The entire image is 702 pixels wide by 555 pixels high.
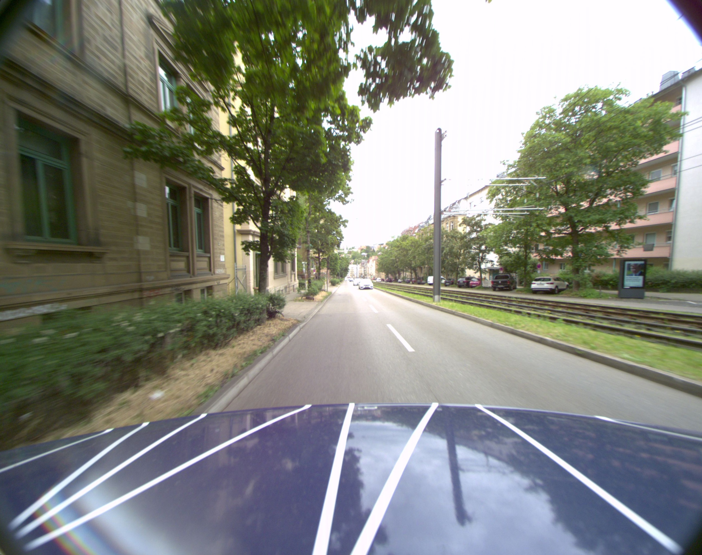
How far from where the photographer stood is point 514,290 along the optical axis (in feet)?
92.6

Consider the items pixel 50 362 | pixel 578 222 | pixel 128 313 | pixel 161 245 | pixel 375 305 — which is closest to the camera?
pixel 50 362

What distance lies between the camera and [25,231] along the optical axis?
14.2ft

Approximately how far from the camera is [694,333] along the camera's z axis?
262 inches

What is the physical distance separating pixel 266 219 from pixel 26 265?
4.41 meters

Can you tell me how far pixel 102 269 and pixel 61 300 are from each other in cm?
106

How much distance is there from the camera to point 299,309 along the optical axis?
13.0 m

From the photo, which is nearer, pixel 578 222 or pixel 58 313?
pixel 58 313

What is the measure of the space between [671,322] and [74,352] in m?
14.5

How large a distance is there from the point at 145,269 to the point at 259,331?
11.2ft

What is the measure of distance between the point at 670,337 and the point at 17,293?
1360cm

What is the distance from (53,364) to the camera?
75.9 inches

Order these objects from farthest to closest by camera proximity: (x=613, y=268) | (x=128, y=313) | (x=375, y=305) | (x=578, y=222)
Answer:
(x=613, y=268) → (x=578, y=222) → (x=375, y=305) → (x=128, y=313)

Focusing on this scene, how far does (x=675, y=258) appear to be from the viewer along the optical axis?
775 inches

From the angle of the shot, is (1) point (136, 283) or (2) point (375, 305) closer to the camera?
(1) point (136, 283)

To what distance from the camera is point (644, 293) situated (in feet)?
52.5

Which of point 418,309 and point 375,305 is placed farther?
point 375,305

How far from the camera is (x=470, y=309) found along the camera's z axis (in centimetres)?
1130

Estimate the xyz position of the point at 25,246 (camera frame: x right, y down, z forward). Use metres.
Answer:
(-5.71, -0.59, 4.30)

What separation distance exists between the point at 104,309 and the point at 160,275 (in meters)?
1.78

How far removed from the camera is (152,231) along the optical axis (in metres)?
6.73

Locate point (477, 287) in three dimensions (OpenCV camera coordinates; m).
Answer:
(16.21, 0.98, 32.01)

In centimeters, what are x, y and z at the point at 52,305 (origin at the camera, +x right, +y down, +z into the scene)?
(-532, 45, 437)
